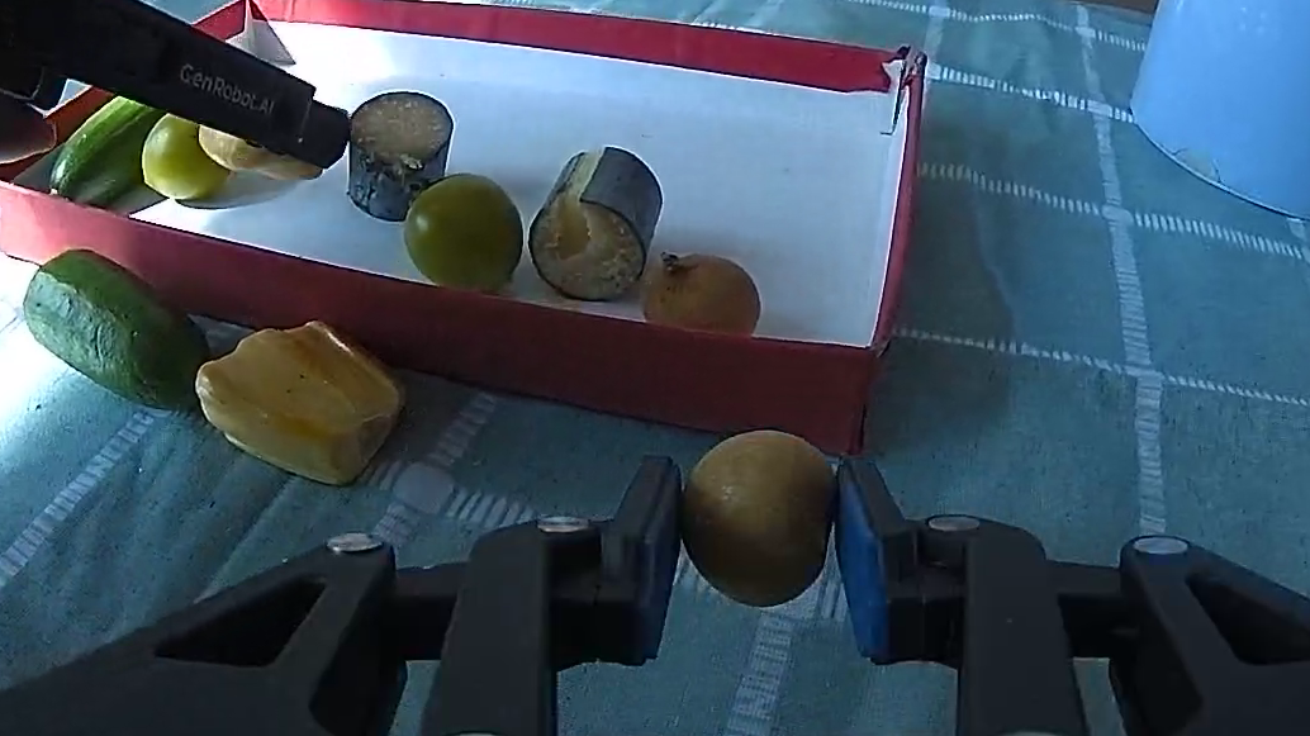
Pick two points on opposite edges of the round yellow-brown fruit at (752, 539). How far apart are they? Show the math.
Real size ≈ 2.6 cm
Opposite edges: (742, 603), (770, 430)
Size in pixels = √((770 − 742)² + (603 − 430)²) = 175 px
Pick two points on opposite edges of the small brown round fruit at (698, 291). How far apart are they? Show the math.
Real size ≈ 3.1 cm
Opposite edges: (642, 285), (759, 299)
Size in pixels = √((759 − 642)² + (299 − 285)²) = 118 px
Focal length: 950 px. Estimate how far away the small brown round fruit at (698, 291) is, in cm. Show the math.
Depth = focal length × real size / size in pixels = 950 × 3.1 / 118 = 25.0 cm
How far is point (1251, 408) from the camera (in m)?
0.263
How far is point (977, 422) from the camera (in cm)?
25.2
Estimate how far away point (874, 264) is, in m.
0.305
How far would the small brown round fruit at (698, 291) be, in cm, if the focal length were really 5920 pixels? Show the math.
Depth = focal length × real size / size in pixels = 5920 × 3.1 / 118 = 155.5 cm
